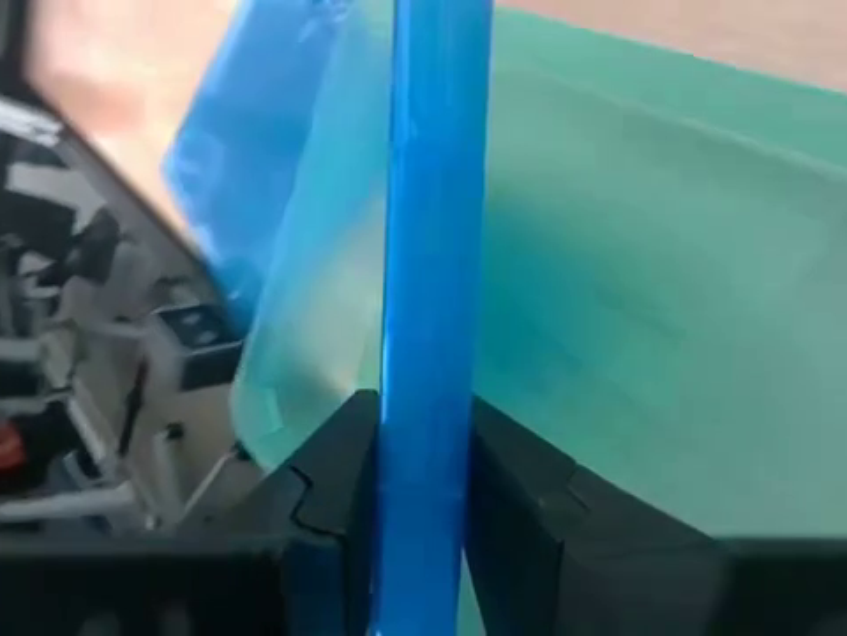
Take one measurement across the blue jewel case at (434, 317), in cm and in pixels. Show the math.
Actual size ~ 1.3 cm
Edges: (383, 315), (474, 320)
Apparent size = sqrt((474 - 383)**2 + (320 - 315)**2) = 91 px
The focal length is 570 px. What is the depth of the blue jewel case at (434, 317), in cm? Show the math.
Distance = focal length * actual size / apparent size = 570 * 1.3 / 91 = 8.1 cm
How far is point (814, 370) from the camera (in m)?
0.166
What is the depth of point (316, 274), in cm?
29.9
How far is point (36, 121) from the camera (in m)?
0.507
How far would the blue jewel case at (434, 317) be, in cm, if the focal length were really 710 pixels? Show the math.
Distance = focal length * actual size / apparent size = 710 * 1.3 / 91 = 10.1 cm
